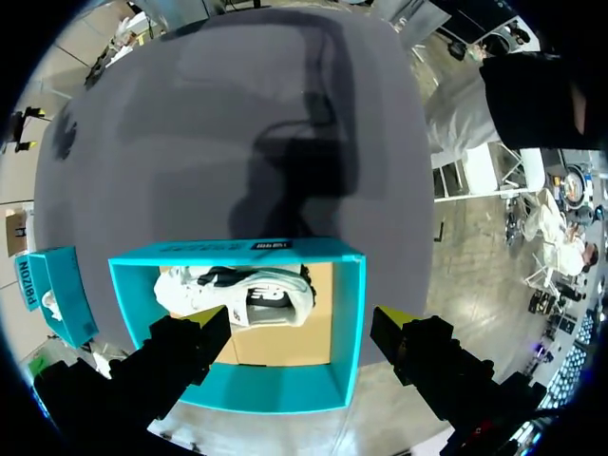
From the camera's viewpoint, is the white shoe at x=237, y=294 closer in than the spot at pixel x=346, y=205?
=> yes
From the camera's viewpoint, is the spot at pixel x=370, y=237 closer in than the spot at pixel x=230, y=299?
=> no
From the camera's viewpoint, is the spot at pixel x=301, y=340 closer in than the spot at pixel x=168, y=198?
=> no
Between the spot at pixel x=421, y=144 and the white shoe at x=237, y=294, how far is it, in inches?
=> About 18.0 in.
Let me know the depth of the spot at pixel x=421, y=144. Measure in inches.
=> 14.0 in from the camera.
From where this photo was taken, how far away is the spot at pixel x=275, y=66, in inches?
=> I'd say 12.3 in.
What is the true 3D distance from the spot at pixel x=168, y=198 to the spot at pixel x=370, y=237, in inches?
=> About 15.9 in.
